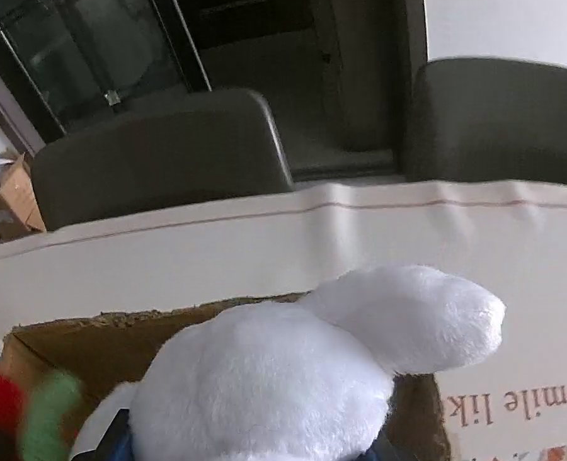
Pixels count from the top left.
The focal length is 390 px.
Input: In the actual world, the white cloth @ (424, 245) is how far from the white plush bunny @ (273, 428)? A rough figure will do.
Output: 33 centimetres
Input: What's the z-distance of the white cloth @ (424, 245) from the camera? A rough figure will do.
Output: 37 centimetres
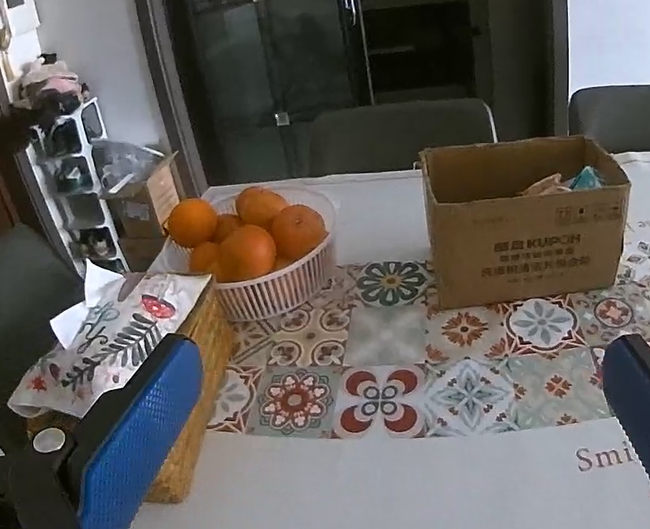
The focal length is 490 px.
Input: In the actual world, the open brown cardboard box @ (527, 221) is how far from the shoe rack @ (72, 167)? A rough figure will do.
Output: 188 centimetres
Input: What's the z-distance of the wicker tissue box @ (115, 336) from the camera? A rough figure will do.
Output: 42 centimetres
